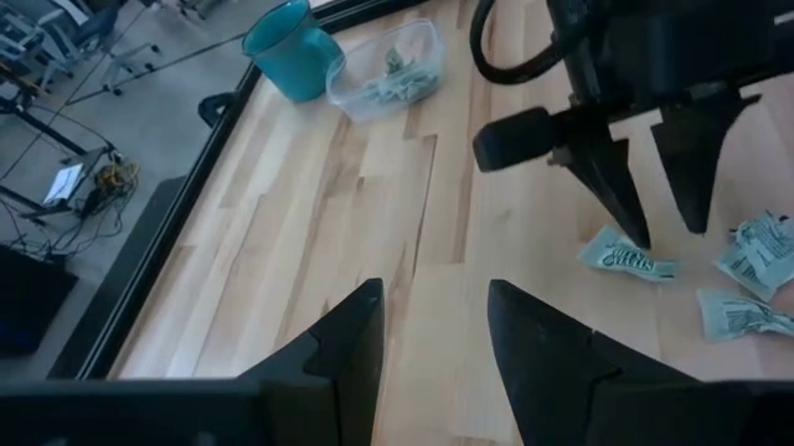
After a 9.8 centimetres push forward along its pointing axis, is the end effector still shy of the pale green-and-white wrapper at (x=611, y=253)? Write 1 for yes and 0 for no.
1
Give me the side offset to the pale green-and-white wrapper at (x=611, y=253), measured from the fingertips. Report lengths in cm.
right by 13.7
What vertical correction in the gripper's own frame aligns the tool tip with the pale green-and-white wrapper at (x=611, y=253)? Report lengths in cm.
down by 5.8
